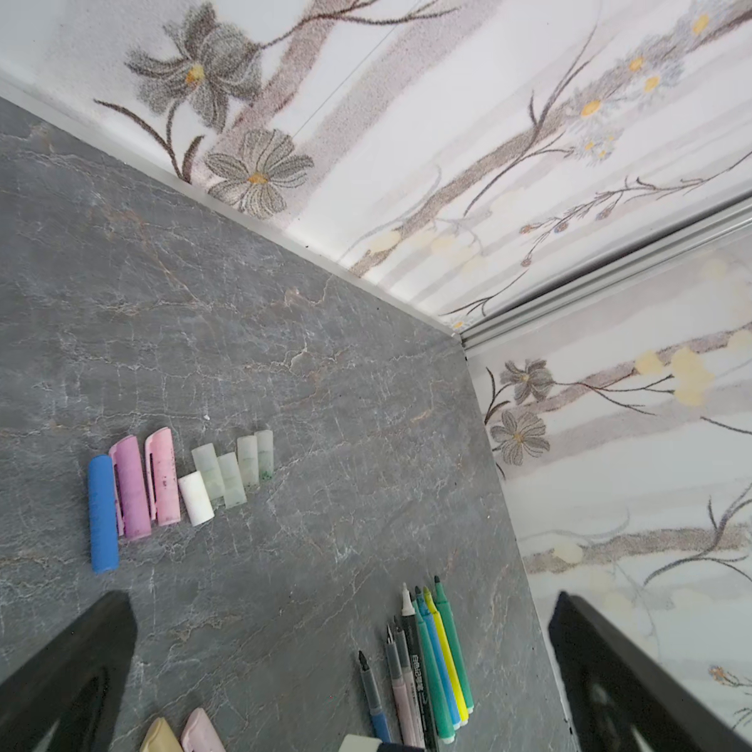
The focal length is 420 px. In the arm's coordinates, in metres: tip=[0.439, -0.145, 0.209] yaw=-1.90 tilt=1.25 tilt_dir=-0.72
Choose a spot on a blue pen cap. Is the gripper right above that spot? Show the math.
Blue pen cap: at (103, 528)
Going straight down, the gripper lands at: (25, 655)
Gap right in the picture ≈ 0.012 m
Gap up in the picture ≈ 0.054 m
Picture right, in the arm's axes = (cos(yaw), sin(yaw)) = (cos(-1.90), sin(-1.90)) = (-0.323, -0.946)
Picture up, in the arm's axes = (-sin(yaw), cos(yaw)) = (0.946, -0.323)
Move = gap right × picture right + gap up × picture up = 0.012 × (-0.323, -0.946) + 0.054 × (0.946, -0.323) = (0.047, -0.029) m
Goal = tip + move = (0.439, -0.145) + (0.047, -0.029) = (0.486, -0.174) m
Distance to move = √(0.047² + (-0.029)²) = 0.055 m
Lined up (within 0.02 m)? 0.055 ≥ 0.02, so no
